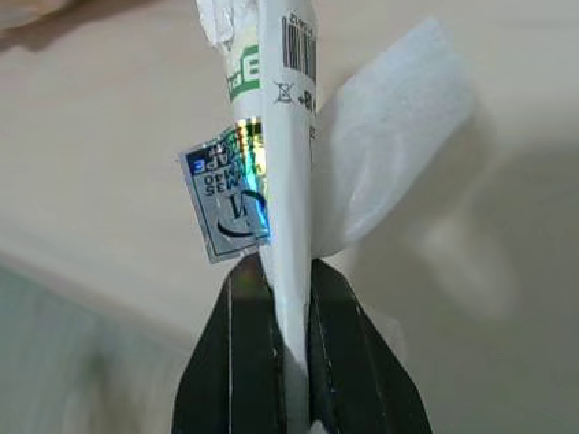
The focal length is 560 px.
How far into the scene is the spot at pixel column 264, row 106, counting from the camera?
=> Depth: 4.0 inches.
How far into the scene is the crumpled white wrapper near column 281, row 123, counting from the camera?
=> Depth: 3.9 inches.
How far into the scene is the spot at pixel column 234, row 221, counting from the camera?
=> Depth: 3.9 inches.
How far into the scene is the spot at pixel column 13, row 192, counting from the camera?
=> Depth: 10.1 inches.
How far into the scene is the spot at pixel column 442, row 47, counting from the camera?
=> Depth: 4.8 inches.
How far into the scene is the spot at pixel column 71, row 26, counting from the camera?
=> Depth: 10.3 inches.
